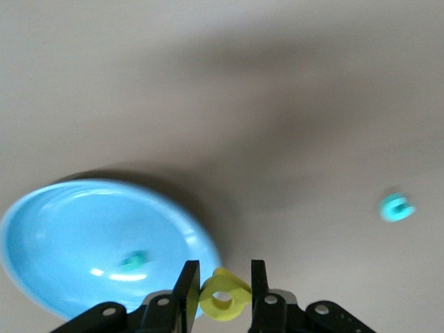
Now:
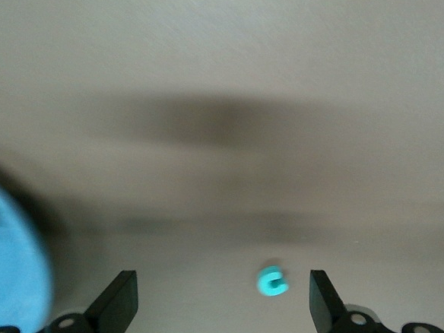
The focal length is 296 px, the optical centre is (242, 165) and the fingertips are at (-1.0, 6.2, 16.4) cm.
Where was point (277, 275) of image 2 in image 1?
[400, 201]
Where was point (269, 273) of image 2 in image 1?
[390, 201]
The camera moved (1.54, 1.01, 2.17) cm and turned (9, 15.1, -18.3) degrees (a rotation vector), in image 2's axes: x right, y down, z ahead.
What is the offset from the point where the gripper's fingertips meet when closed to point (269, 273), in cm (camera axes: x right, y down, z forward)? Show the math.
Same point in image 1: (390, 201)
Lens distortion: small, but there's too little parallax to triangulate reliably
Estimated depth ≈ 23.9 cm
Right of the camera = (x - centre x) · depth / focal length = (269 - 242) · 23.9 / 296 = 2.2 cm
Down from the camera = (y - centre y) · depth / focal length = (273 - 165) · 23.9 / 296 = 8.7 cm
Offset = (right, down, depth) - fingertips = (2.2, 8.7, 23.9) - (-1.0, 6.2, 16.4) = (3.2, 2.5, 7.5) cm
If I closed now, would that point be between the fingertips? no
